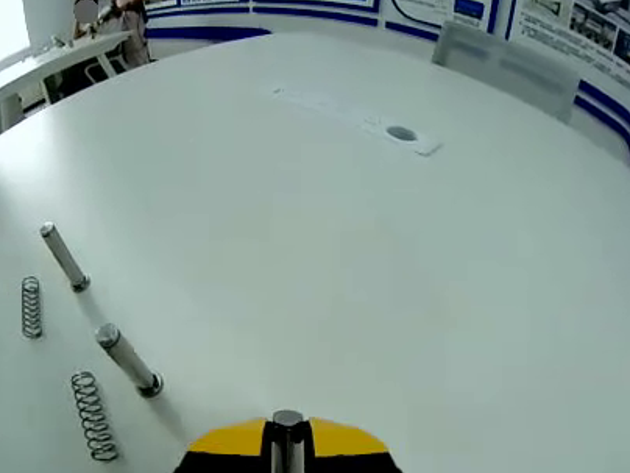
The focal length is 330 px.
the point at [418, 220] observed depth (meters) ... 0.28
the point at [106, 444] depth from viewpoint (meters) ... 0.12
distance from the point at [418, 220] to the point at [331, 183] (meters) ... 0.09
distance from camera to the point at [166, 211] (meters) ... 0.26
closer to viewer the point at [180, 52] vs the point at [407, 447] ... point at [407, 447]
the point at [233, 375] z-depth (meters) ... 0.17
